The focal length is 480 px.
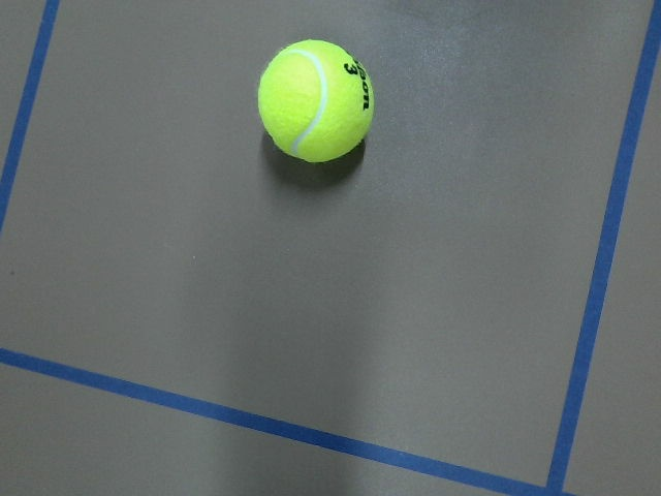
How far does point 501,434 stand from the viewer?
0.985 ft

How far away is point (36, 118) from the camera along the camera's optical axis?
0.335 meters

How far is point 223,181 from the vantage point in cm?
32.2

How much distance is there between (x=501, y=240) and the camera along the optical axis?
0.304 m

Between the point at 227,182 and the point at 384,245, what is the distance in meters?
0.113

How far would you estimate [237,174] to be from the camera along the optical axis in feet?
1.053

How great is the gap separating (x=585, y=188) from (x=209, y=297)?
25.3 cm

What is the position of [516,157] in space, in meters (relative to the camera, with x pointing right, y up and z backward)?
(0.119, 0.057, -0.305)

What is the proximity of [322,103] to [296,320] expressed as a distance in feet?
0.458

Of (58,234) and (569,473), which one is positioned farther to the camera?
(58,234)

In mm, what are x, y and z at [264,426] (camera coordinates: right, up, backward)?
(-43, -118, -313)

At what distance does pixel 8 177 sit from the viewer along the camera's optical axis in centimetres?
33.5

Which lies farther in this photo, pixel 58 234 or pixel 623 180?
pixel 58 234

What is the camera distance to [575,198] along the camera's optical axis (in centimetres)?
30.1

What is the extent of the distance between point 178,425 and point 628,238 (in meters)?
0.315

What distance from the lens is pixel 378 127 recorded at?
0.314m

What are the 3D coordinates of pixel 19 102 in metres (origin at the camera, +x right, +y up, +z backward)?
(-0.221, 0.102, -0.337)

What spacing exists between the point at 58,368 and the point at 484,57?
1.163 ft

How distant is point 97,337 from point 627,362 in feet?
1.132

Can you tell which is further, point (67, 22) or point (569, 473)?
point (67, 22)

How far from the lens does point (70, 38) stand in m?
0.335
